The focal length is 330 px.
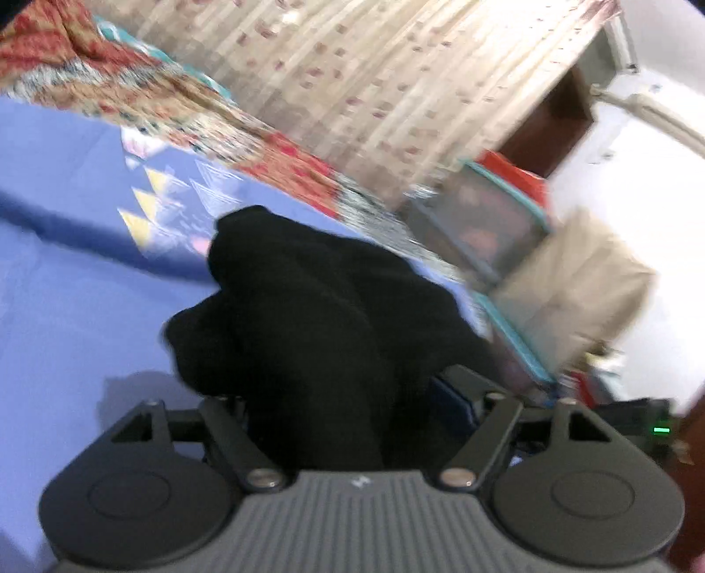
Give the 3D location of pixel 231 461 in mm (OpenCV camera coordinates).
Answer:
(-30, 36, 64)

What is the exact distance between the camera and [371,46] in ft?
2.983

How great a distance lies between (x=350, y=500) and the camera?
0.055 m

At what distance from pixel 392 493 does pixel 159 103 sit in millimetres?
695

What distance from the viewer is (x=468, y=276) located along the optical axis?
108.2 cm

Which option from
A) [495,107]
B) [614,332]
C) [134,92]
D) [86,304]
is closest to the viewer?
[86,304]

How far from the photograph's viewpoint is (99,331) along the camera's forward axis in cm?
23.7

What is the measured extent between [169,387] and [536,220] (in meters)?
1.125

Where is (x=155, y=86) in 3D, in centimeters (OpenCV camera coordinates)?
(-48.8, -51.3, 53.1)

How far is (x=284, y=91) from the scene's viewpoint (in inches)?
37.12

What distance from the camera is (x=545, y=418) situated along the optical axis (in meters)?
0.079

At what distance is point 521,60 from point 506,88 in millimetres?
177

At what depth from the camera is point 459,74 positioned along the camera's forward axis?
1072mm

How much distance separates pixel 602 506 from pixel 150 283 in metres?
0.418

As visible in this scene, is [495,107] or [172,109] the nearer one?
[172,109]

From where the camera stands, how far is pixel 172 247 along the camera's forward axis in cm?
34.5

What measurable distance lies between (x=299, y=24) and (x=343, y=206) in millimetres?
697

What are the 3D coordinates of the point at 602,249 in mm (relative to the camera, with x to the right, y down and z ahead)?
(686, -151, 740)

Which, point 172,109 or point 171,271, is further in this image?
point 172,109

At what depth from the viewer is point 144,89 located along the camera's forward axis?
0.469m

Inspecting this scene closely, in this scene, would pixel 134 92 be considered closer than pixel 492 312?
Yes

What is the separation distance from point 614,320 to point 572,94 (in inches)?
61.99

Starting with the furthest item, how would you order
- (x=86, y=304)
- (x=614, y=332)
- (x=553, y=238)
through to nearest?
1. (x=553, y=238)
2. (x=614, y=332)
3. (x=86, y=304)
